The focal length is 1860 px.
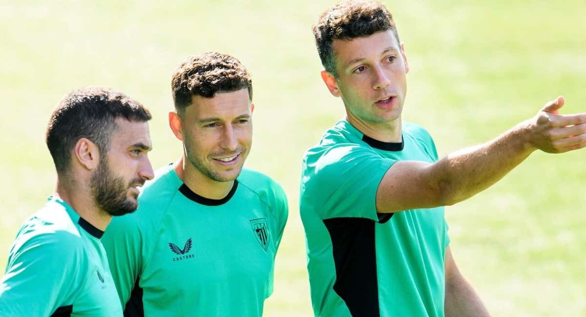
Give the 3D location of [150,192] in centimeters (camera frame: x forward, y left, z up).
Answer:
(1110, 85, -21)

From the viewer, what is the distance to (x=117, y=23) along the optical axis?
146 ft

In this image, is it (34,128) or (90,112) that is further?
(34,128)

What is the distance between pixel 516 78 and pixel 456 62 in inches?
66.6

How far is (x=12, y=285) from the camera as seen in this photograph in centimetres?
870

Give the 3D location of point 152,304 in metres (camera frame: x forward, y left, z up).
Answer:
(10.70, 0.81, -0.84)

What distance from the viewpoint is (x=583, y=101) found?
124 feet

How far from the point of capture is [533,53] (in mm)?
43250

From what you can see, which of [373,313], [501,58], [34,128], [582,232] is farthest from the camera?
[501,58]

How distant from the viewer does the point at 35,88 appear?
38.8m

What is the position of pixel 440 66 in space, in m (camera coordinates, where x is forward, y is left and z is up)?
(41.59, -3.30, 2.04)

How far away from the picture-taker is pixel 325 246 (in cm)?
1059

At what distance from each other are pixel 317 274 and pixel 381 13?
5.44ft

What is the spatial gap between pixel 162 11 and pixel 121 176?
36.3 m

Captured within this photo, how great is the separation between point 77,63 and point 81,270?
32315mm

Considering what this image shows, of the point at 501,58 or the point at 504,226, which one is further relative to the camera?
the point at 501,58

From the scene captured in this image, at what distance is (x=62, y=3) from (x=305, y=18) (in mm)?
5995

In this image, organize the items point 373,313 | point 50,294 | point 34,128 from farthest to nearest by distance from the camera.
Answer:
point 34,128
point 373,313
point 50,294

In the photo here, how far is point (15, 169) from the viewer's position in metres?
33.6

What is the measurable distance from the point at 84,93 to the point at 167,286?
127 centimetres

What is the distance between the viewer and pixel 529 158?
115 feet

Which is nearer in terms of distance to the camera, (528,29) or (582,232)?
(582,232)

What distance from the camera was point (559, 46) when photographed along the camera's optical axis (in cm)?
4378
